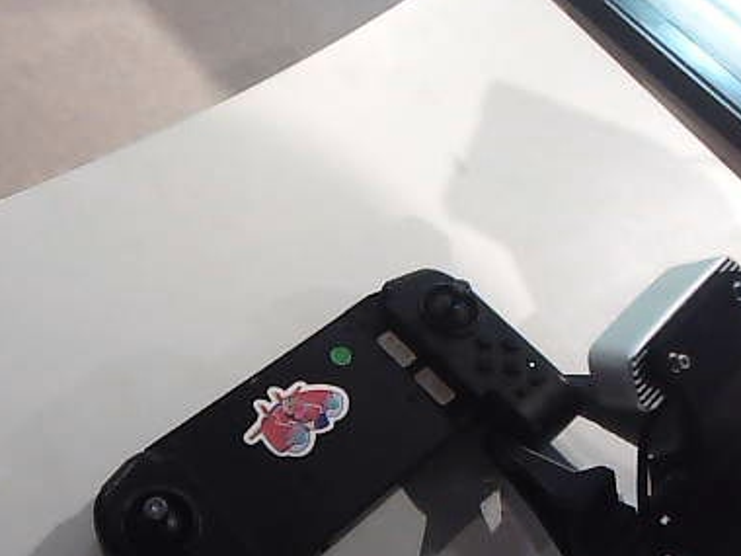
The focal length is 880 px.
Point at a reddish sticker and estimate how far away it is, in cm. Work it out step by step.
Position in the image: (299, 410)
Opposite edges: (292, 455), (300, 383)
Size in pixels = √((300 − 292)² + (455 − 383)²) = 72 px
Physical size ≈ 3.4 cm
Depth = focal length × physical size ÷ size in pixels = 880 × 3.4 ÷ 72 = 41.6 cm
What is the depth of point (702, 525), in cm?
34.2
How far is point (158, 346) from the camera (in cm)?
43.4
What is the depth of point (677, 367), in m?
0.314
